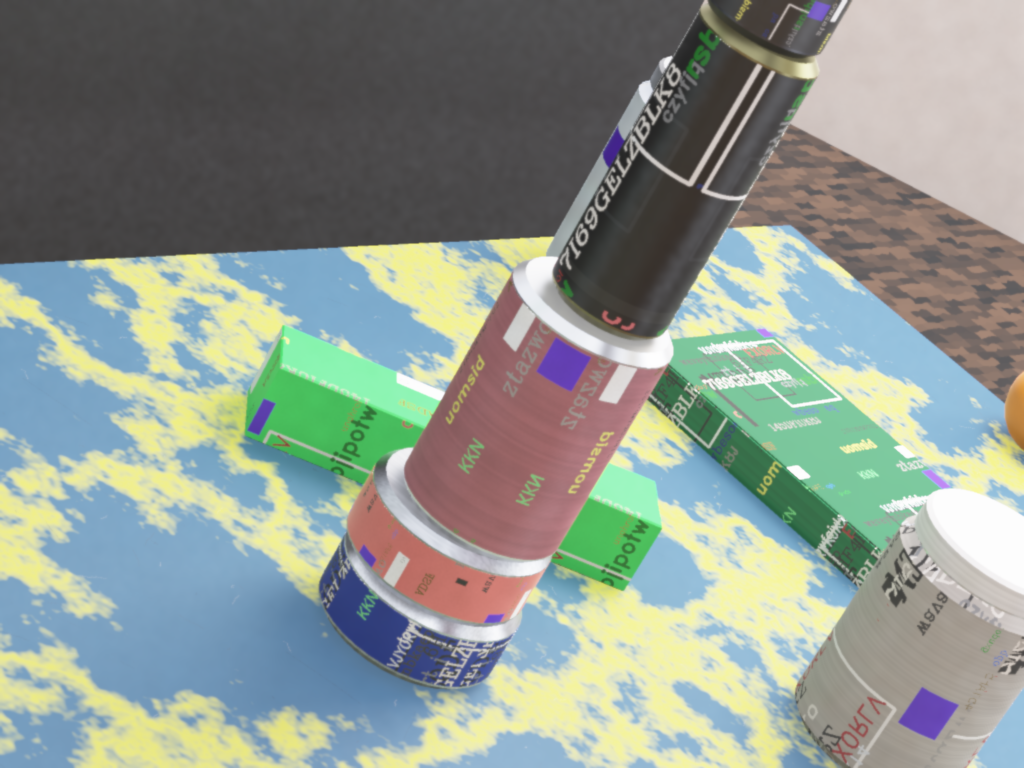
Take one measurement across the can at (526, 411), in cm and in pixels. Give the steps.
Real span: about 7.3 cm
Edge pixels: (457, 370), (609, 461)
Apparent span = sqrt((609 - 457)^2 + (461 - 370)^2) = 177 px
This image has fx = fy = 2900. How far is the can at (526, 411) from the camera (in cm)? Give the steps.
Distance from the camera = focal length * real span / apparent span = 2900 * 7.3 / 177 = 119.6 cm
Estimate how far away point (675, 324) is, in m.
1.692
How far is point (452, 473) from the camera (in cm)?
118.7
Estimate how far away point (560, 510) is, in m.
1.194
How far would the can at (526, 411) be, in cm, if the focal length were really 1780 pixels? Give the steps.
Distance from the camera = focal length * real span / apparent span = 1780 * 7.3 / 177 = 73.4 cm
